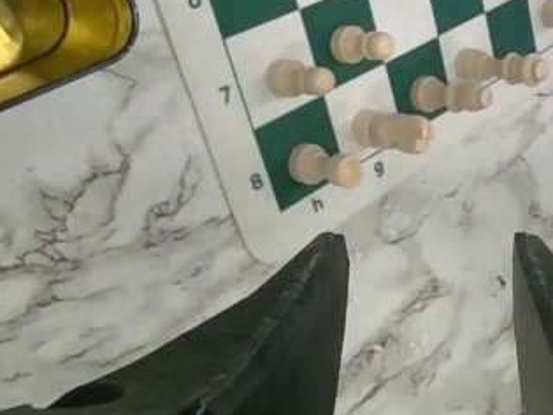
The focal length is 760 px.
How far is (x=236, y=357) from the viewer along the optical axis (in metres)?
0.090

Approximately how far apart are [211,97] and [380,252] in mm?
116

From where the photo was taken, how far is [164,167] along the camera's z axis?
0.958ft

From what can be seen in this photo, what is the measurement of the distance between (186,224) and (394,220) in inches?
4.22

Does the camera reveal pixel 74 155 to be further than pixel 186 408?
Yes

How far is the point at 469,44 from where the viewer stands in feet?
1.219

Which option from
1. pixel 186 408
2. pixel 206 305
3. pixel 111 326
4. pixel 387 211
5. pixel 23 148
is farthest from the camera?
pixel 387 211

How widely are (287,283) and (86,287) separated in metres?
0.180

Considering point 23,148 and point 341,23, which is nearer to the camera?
point 23,148

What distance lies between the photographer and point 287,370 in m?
0.097

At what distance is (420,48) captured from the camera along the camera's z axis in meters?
0.352

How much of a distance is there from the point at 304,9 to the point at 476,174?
0.459ft

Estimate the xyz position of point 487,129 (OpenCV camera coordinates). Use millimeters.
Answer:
(112, -41, 392)

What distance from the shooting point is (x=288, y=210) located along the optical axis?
1.070ft

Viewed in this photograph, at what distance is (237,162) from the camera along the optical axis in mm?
308

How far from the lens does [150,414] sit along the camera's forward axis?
6.8 cm

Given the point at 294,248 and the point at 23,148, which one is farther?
the point at 294,248

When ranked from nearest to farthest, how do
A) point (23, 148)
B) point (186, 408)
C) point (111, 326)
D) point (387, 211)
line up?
point (186, 408) < point (23, 148) < point (111, 326) < point (387, 211)

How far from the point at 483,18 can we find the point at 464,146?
0.220ft

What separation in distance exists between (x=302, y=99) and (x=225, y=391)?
249 mm

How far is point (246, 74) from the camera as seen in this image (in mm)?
303

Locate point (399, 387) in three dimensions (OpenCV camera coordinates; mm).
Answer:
(62, 90, 385)

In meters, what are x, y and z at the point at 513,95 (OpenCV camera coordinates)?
(0.129, -0.061, 0.399)
